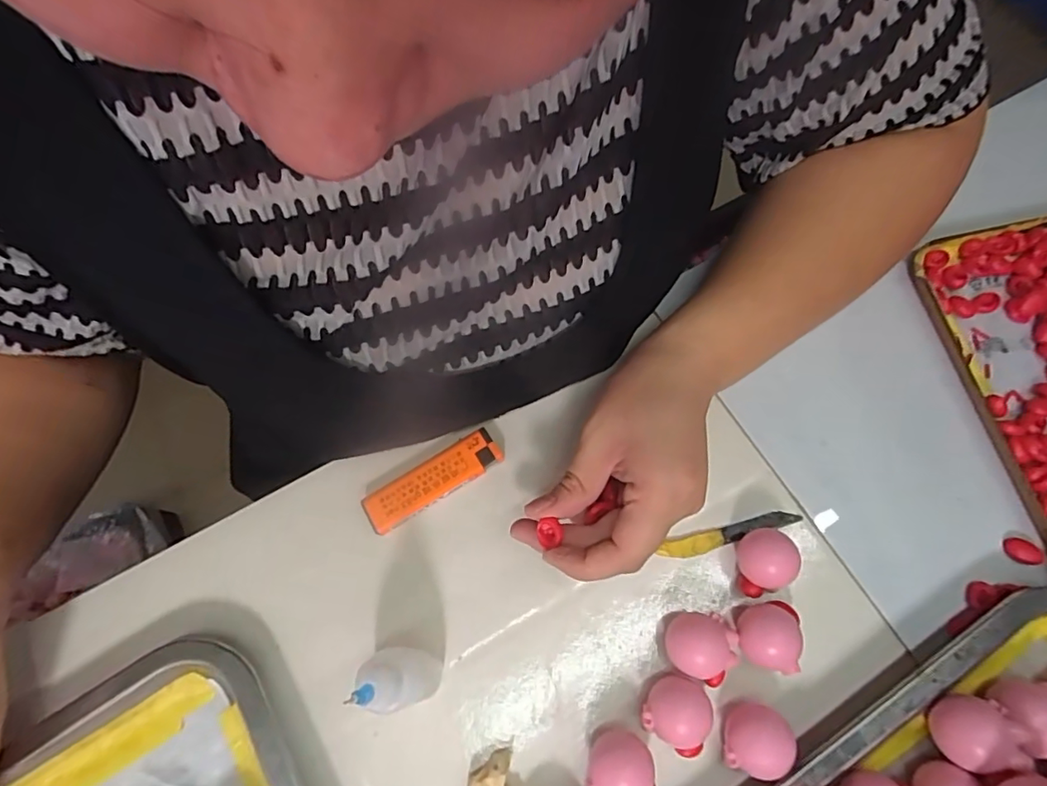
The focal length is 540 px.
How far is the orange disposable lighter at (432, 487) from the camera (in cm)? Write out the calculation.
Endpoints: (368, 518), (495, 442)
Real span ≈ 8.5 cm
Span in pixels = √((495 − 368)² + (518 − 442)²) = 148 px
Distance from the camera = focal length × real span ÷ span in pixels = 540 × 8.5 ÷ 148 = 31.0 cm
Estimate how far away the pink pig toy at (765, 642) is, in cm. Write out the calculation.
Endpoints: (772, 601), (773, 670)
Real span ≈ 3.5 cm
Span in pixels = √((773 − 772)² + (670 − 601)²) = 69 px
Distance from the camera = focal length × real span ÷ span in pixels = 540 × 3.5 ÷ 69 = 27.4 cm
